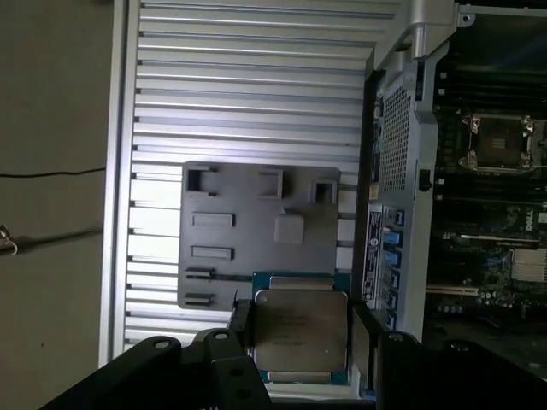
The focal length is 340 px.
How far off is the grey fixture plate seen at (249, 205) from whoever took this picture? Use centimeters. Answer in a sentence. The distance from the camera to the grey fixture plate seen at (249, 205) is 46.7 cm.
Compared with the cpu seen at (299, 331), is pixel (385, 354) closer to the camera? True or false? true
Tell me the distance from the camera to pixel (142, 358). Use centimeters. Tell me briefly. Pixel (142, 358) sits 9.4 cm from the camera.
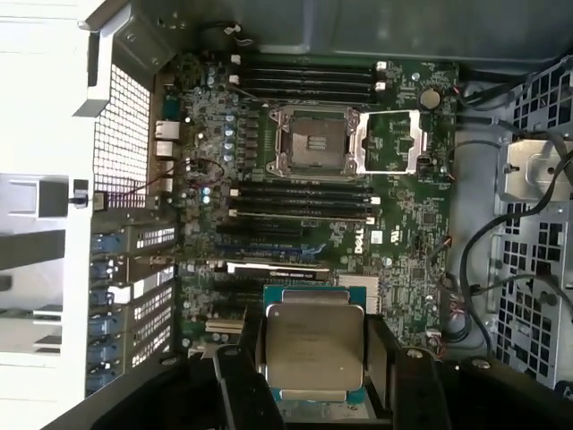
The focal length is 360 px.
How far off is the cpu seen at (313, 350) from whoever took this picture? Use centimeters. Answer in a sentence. The distance from the camera to the cpu seen at (313, 350) is 15.6 cm.
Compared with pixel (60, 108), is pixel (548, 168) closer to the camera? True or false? true
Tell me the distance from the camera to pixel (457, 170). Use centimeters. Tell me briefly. Pixel (457, 170) sits 38.5 cm from the camera.
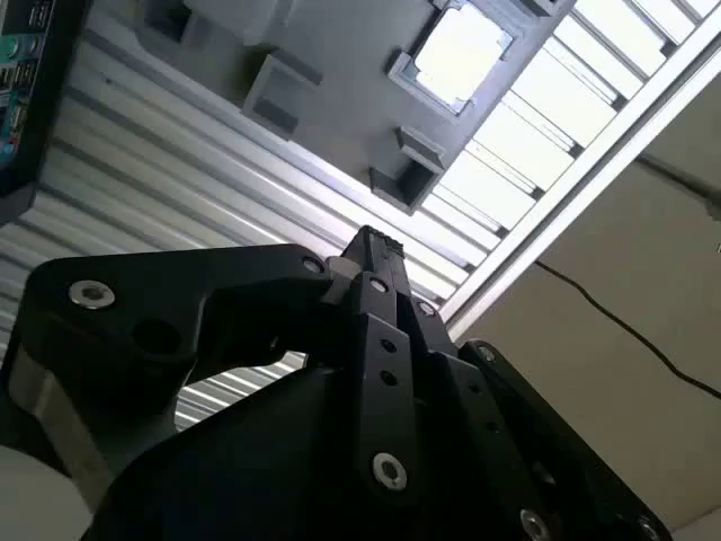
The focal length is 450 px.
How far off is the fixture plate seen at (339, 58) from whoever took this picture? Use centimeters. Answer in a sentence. The distance from the camera to the fixture plate seen at (339, 58) is 28.1 cm.
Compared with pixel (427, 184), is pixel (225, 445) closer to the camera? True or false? true
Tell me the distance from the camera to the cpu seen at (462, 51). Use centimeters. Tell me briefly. The cpu seen at (462, 51) sits 26.7 cm from the camera.
